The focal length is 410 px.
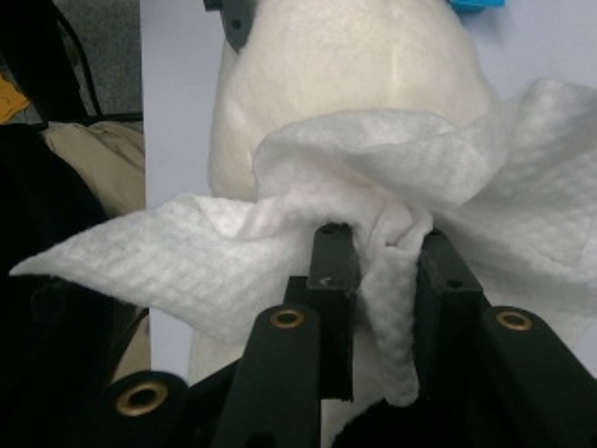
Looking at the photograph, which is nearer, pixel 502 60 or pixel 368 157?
pixel 368 157

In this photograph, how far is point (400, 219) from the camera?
0.095 meters

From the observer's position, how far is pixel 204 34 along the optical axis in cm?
32.9

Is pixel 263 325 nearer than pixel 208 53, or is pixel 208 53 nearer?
pixel 263 325

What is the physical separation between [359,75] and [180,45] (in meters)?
0.250

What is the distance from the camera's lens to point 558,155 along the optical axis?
8.0 cm

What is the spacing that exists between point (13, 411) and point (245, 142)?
0.918ft

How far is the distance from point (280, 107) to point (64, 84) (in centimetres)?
52.2

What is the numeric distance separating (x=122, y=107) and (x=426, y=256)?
1220 millimetres

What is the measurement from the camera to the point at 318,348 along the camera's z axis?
2.42 inches

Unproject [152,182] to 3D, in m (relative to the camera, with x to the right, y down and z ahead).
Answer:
(-0.096, -0.028, 0.280)

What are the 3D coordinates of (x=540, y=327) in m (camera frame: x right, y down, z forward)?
(0.039, 0.017, 0.062)

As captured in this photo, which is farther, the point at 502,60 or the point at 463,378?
the point at 502,60

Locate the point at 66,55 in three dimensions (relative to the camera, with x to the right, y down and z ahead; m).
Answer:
(-0.278, -0.204, 0.514)

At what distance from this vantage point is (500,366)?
0.185 feet

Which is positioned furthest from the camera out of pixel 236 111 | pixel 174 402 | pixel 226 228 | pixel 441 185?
pixel 236 111

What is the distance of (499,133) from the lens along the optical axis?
0.081m

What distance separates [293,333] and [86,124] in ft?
1.709

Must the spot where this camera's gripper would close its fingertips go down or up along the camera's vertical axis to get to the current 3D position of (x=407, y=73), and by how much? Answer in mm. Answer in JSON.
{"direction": "up", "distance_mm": 50}

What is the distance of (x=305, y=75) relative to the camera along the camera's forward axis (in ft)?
0.422

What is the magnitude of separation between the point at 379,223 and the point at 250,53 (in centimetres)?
8.4

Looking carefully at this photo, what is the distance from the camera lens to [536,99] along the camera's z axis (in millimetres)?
77

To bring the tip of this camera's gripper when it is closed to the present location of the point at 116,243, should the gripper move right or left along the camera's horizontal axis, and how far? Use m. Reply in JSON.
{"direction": "left", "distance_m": 0.058}

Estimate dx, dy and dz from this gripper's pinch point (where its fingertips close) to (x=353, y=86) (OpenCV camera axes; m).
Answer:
(-0.002, -0.048, 0.010)

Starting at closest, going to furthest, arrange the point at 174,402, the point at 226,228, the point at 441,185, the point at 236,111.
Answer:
the point at 174,402
the point at 441,185
the point at 226,228
the point at 236,111

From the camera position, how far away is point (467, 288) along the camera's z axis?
7.0cm

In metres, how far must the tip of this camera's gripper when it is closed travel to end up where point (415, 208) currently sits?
0.022
